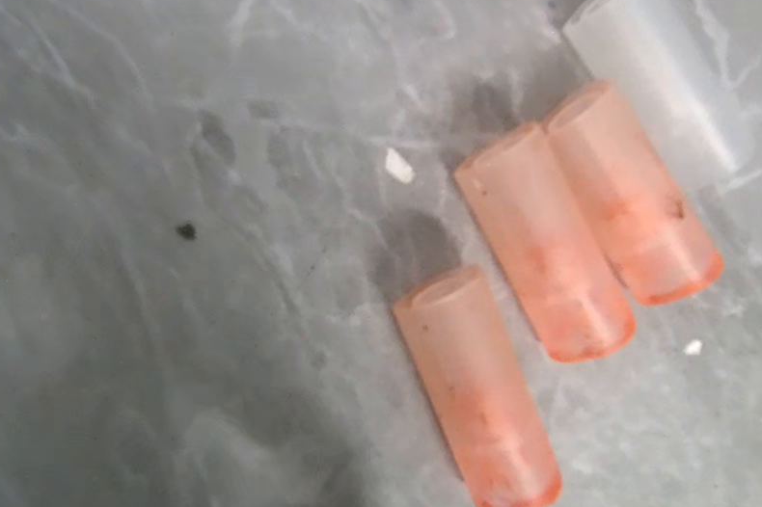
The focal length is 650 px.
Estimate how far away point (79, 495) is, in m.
0.095
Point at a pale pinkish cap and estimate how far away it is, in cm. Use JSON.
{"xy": [642, 216], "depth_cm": 10.7}
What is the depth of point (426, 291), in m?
0.101
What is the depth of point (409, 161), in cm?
10.8
